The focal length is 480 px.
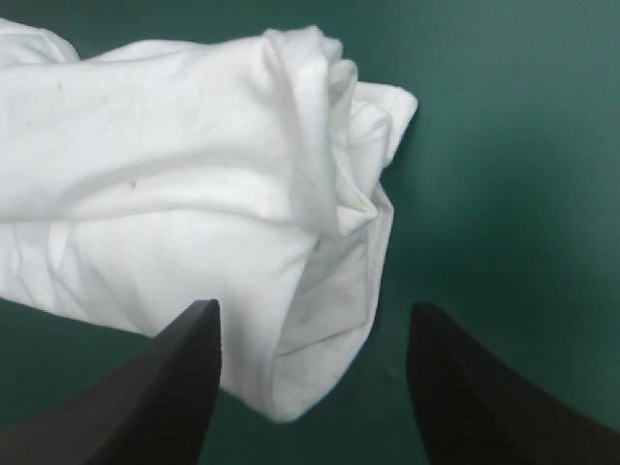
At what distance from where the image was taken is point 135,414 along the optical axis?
0.233 feet

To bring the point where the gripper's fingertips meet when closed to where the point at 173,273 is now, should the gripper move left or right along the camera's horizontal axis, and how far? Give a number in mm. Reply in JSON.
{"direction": "left", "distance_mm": 42}

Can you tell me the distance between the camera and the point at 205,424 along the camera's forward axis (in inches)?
4.33

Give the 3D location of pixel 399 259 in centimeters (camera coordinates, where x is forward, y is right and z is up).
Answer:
(16.5, 3.1, -1.7)

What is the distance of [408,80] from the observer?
16.1 centimetres

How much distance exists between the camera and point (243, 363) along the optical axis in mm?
140

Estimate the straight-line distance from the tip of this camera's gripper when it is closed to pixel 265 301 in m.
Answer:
0.018

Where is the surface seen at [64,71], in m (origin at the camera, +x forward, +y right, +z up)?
(0.163, -0.082, 0.047)

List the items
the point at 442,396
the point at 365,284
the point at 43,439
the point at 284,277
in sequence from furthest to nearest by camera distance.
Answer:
the point at 365,284 → the point at 284,277 → the point at 442,396 → the point at 43,439

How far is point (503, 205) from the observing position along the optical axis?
0.495 feet

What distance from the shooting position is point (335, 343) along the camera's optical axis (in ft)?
0.536

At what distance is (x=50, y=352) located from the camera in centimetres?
23.6

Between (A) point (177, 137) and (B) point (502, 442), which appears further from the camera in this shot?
(A) point (177, 137)

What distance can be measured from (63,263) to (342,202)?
0.111 m

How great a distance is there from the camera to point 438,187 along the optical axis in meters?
0.158

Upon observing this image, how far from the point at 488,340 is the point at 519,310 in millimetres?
14

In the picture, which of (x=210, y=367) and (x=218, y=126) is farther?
(x=218, y=126)

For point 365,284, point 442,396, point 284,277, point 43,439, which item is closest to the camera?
point 43,439

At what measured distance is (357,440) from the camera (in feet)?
0.576

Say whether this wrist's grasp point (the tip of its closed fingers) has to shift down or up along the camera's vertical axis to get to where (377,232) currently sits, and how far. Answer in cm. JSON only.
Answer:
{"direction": "up", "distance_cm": 2.4}

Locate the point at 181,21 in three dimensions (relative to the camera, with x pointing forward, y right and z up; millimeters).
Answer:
(195, -52, 76)

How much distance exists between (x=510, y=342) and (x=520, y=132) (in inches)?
2.59

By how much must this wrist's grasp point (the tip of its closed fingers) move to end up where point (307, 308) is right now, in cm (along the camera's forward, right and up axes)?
(3.2, -0.2, 0.0)

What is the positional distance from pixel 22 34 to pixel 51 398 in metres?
0.173

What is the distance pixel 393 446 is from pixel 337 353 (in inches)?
1.60

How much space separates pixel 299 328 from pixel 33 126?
116 mm

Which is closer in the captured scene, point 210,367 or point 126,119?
point 210,367
